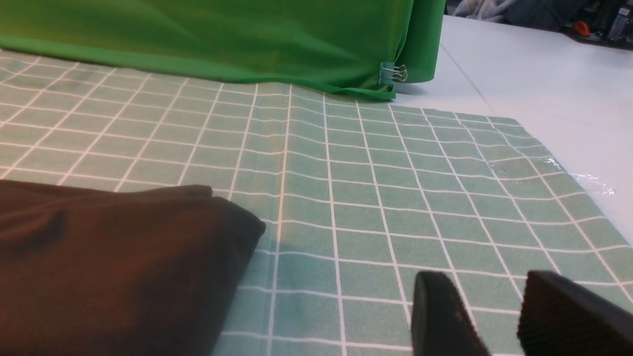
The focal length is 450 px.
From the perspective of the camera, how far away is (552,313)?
9.4cm

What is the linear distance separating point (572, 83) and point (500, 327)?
720 millimetres

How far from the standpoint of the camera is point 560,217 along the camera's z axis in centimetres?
46.3

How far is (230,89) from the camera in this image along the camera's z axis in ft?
2.01

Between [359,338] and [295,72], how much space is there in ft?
1.43

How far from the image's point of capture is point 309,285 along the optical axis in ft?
1.09

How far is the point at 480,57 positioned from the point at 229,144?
66.0 centimetres

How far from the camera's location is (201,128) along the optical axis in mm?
511

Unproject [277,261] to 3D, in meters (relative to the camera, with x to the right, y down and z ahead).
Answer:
(-0.037, 0.059, 0.350)

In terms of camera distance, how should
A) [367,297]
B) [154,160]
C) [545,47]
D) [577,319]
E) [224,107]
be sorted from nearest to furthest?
[577,319] < [367,297] < [154,160] < [224,107] < [545,47]

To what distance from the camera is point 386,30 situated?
0.61 meters

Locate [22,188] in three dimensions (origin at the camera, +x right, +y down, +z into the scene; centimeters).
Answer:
(-25.1, 0.2, 37.3)

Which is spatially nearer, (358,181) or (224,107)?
(358,181)

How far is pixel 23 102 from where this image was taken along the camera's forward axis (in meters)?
0.50

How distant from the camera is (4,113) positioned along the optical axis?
0.47 meters

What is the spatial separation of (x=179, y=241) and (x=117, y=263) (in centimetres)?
3.6

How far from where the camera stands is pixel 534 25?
1267mm

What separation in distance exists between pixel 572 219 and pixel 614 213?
0.07m

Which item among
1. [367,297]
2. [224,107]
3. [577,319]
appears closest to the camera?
[577,319]

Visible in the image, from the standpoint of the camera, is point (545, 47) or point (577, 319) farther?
point (545, 47)

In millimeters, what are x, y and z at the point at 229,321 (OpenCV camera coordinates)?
(-63, 89, 296)

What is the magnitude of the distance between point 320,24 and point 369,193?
283mm

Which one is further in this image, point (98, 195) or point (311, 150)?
point (311, 150)
